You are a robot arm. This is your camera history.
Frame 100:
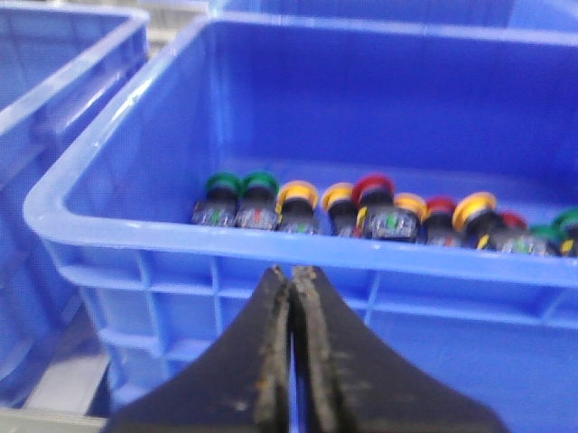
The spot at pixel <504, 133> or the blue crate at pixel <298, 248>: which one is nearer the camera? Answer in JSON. {"estimate": "blue crate at pixel <298, 248>"}
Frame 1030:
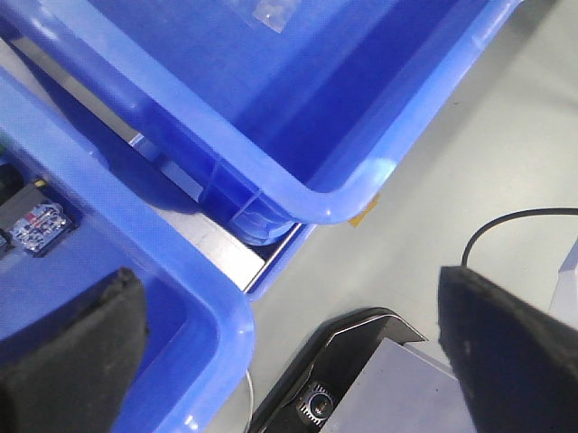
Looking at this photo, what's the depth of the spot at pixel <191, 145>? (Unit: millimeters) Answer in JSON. {"estimate_mm": 232}
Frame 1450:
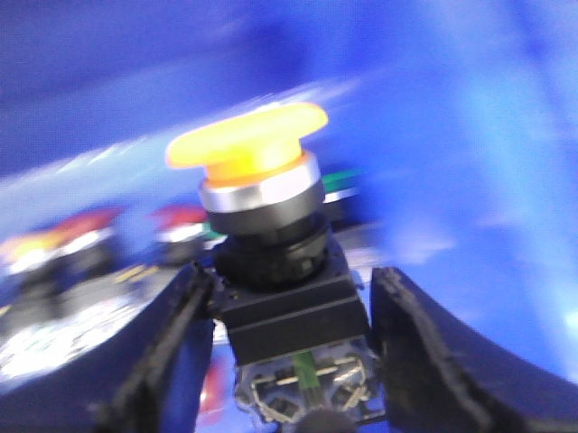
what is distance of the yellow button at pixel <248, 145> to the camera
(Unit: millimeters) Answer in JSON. {"estimate_mm": 95}
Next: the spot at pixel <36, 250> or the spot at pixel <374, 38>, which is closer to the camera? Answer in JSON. {"estimate": "spot at pixel <374, 38>"}
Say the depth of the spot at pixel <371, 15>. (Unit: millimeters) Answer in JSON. {"estimate_mm": 220}
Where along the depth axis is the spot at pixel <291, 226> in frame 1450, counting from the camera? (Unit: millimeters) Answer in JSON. {"estimate_mm": 103}
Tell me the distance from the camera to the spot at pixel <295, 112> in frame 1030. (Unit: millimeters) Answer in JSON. {"estimate_mm": 389}
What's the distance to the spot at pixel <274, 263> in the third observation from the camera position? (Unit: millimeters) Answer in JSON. {"estimate_mm": 101}
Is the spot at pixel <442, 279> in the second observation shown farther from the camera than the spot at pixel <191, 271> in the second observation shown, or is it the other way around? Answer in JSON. {"estimate": "spot at pixel <191, 271> in the second observation shown"}
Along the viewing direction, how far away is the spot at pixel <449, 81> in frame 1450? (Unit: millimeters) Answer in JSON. {"estimate_mm": 195}
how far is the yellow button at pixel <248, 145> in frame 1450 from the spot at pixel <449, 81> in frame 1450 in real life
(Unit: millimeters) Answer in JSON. {"estimate_mm": 133}
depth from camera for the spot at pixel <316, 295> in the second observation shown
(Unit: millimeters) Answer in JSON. {"estimate_mm": 1065}
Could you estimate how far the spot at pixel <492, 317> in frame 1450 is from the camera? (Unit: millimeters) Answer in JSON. {"estimate_mm": 206}
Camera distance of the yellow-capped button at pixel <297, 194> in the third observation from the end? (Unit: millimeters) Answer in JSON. {"estimate_mm": 413}
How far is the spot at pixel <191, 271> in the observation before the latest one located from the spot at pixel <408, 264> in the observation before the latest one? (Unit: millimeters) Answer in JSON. {"estimate_mm": 1020}
